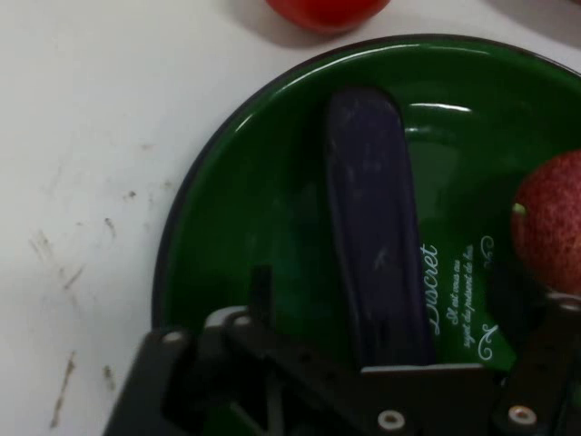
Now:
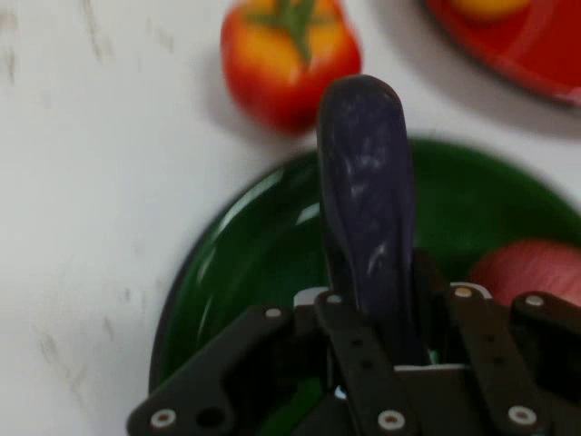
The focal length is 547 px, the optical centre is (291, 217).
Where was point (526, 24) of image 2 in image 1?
out of view
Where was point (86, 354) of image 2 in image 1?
[84, 254]
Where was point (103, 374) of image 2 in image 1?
[102, 276]
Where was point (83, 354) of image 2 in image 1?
[80, 253]
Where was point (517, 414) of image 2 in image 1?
on the gripper
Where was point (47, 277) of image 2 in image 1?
[43, 168]
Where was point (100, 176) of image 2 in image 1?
[106, 63]
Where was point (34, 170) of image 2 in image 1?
[33, 51]
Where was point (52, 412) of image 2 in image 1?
[42, 314]
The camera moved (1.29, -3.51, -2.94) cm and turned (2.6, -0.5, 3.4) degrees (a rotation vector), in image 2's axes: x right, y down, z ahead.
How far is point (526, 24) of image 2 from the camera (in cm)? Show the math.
In image 1: out of view, so can't triangulate
Depth by eye ≈ 33.4 cm
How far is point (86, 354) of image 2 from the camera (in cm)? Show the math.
In image 1: (84, 254)
Lens distortion: small
Corrected for the turn = (84, 254) rotated by (-2.6, 0.5, -3.4) degrees = (92, 291)
Parallax in y = 291 - 354 = -63 px
Pixels from centre = 291 - 217 = 74 px
Depth = (focal length * move down - pixels from centre * move ahead) / parallax = (547 * (-3.51) - 74 * (-2.94)) / (-63) = (-1919.97 - (-217.56)) / (-63) = -1702.41 / (-63) = 27.0 cm
